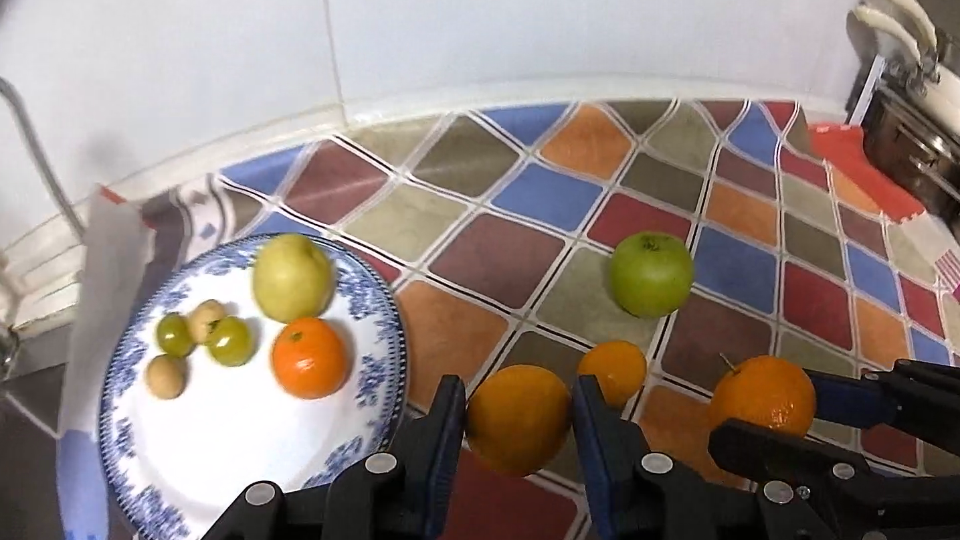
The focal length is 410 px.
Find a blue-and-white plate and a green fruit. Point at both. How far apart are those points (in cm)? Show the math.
Blue-and-white plate: pixel (316, 442), depth: about 17.1 cm
Green fruit: pixel (650, 273), depth: about 20.9 cm
Difference across the image: about 18.7 cm
Depth difference = 20.9 - 17.1 = 3.8 cm
Straight-line distance = sqrt(difference across the image^2 + depth difference^2) = sqrt(18.7^2 + 3.8^2) = 19.1 cm
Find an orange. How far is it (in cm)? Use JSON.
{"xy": [520, 409], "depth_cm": 11.4}
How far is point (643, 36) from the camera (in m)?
0.322
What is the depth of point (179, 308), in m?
0.211
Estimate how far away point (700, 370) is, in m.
0.214
